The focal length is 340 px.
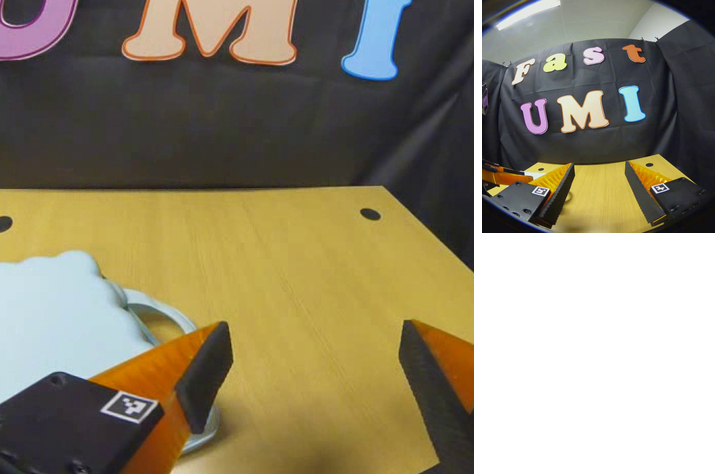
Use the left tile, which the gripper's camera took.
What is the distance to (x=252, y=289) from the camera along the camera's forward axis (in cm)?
62.2

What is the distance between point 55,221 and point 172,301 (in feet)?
1.161

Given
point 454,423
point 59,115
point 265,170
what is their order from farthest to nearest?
point 265,170
point 59,115
point 454,423

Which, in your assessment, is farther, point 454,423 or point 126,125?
point 126,125

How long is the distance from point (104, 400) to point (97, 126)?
659 millimetres

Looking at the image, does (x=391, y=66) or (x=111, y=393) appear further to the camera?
(x=391, y=66)

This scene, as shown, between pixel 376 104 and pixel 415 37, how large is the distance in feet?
0.786

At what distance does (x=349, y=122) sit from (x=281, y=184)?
253 millimetres

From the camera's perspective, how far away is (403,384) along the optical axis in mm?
467

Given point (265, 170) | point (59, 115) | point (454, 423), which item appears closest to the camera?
point (454, 423)

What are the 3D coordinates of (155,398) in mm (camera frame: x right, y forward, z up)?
(-30, 96, -61)

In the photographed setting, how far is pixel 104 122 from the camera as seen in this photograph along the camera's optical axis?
0.610 metres

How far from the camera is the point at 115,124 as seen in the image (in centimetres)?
62.0

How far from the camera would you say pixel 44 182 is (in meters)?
0.683

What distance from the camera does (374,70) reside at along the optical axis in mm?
647

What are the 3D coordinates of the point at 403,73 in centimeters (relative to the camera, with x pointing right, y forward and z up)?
(40.6, 66.2, 47.0)

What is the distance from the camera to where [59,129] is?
0.591 metres

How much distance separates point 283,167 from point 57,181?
1.829ft

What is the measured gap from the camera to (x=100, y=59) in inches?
19.66

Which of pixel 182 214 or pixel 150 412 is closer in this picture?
pixel 150 412

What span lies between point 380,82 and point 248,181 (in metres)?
0.438

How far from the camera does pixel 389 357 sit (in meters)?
0.517

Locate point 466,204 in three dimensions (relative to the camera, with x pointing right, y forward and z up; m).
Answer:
(0.682, 0.814, 0.095)
